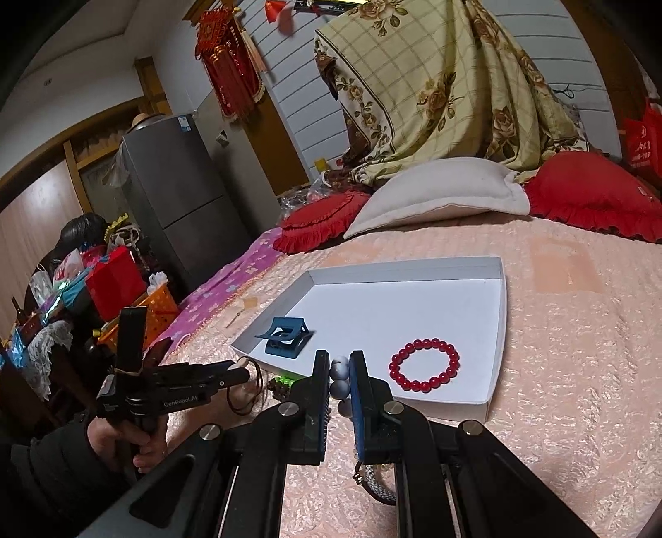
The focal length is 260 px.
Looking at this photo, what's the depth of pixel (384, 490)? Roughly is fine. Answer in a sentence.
Looking through the camera, pixel (384, 490) is about 5 inches away.
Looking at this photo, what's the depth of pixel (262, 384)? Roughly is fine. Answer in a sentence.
Looking through the camera, pixel (262, 384) is about 12 inches away.
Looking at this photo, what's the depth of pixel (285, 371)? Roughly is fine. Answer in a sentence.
Looking through the camera, pixel (285, 371) is about 11 inches away.
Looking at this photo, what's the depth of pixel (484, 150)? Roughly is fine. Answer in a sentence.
Looking through the camera, pixel (484, 150) is about 29 inches away.
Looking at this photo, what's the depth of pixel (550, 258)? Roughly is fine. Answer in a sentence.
Looking through the camera, pixel (550, 258) is about 10 inches away.
